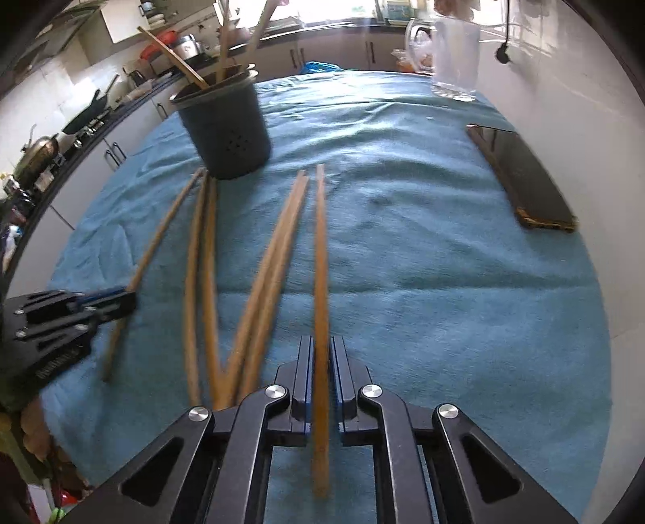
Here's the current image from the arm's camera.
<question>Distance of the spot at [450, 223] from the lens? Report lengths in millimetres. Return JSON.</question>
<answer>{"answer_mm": 159}</answer>
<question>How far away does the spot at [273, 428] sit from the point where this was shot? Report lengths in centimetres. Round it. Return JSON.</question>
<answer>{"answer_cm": 7}</answer>
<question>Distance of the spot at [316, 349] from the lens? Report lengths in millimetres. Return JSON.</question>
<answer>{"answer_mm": 131}</answer>
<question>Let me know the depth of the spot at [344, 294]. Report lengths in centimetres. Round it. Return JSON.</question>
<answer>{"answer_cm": 15}</answer>
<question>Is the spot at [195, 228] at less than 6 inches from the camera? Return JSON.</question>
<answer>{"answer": false}</answer>
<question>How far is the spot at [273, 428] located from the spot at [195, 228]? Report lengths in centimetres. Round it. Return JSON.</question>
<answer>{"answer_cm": 18}</answer>
